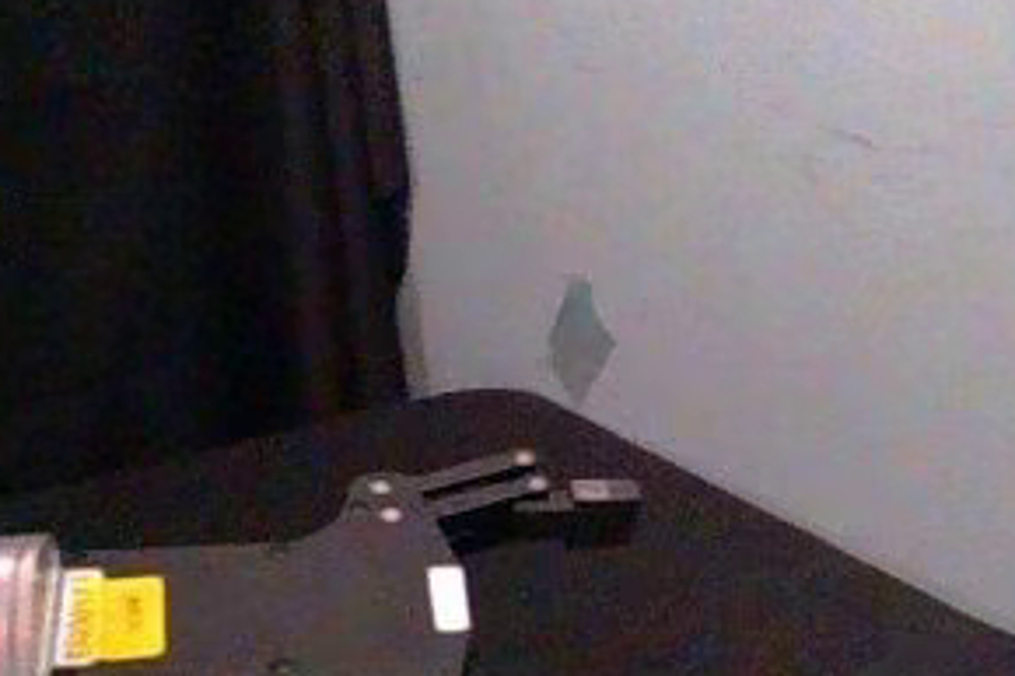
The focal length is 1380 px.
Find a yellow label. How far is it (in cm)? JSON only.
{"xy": [110, 618], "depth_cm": 32.0}
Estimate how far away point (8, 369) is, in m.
0.897
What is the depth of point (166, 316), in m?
0.939
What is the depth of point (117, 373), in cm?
93.4
